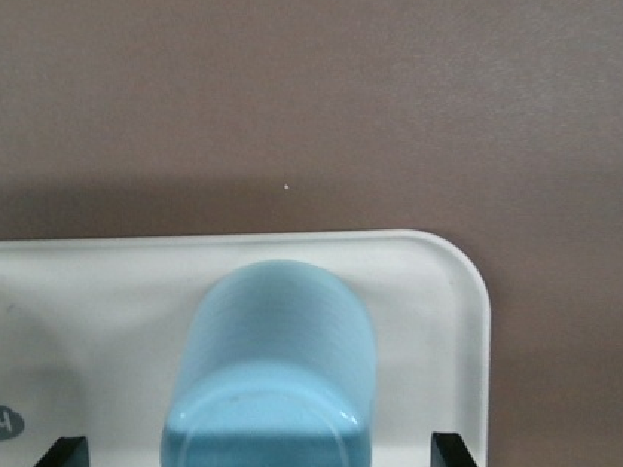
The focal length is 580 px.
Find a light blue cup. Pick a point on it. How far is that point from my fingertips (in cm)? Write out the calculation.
Where the fingertips would meet: pixel (262, 445), depth: about 16.4 cm
Light blue cup: pixel (266, 437), depth: about 14.4 cm
Ahead = object depth - fingertip depth = 14.4 - 16.4 = -2.0 cm
Right of the fingertips: about 0.2 cm
Down from the fingertips: about -1.0 cm
Distance = sqrt(ahead^2 + right^2 + down^2) = sqrt((-2.0)^2 + 0.2^2 + (-1.0)^2) = 2.2 cm
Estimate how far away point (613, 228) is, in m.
0.224
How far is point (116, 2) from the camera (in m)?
0.211
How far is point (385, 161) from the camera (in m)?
0.220
